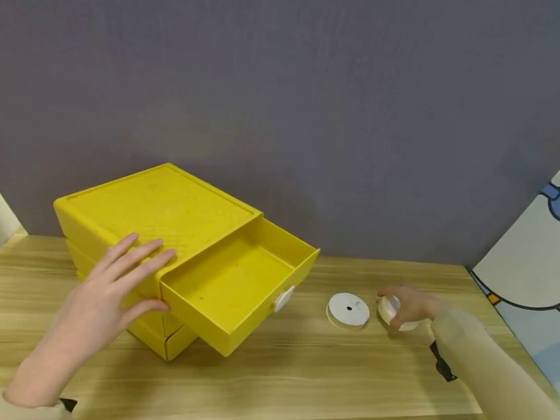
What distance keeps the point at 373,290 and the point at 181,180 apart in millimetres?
456

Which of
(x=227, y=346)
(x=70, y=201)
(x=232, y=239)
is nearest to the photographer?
(x=227, y=346)

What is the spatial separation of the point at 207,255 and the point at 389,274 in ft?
1.490

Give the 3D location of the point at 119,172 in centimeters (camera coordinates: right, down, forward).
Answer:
(-26.4, -6.9, 55.5)

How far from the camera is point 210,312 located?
40.7 centimetres

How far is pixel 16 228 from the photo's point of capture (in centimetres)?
64.9

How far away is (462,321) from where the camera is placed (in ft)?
1.341

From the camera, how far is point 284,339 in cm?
55.2

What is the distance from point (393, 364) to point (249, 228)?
35.2 centimetres

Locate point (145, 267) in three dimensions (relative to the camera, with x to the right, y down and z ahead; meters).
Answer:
(-0.143, 0.068, 0.353)

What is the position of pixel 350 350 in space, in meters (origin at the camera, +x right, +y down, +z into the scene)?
(0.122, 0.269, 0.552)

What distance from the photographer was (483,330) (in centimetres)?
39.8

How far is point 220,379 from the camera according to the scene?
18.91 inches

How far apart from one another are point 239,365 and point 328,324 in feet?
0.574

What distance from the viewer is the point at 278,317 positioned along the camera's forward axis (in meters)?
0.588

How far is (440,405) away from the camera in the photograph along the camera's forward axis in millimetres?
489

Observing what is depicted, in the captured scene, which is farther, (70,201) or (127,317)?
(70,201)

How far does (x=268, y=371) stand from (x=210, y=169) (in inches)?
14.63

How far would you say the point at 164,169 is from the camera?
0.537 m

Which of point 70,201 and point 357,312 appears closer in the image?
point 70,201

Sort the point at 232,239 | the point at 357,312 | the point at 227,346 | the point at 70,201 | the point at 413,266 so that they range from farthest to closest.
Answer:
the point at 413,266 → the point at 357,312 → the point at 232,239 → the point at 70,201 → the point at 227,346

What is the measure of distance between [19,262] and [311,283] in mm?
546

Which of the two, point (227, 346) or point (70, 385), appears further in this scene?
point (70, 385)
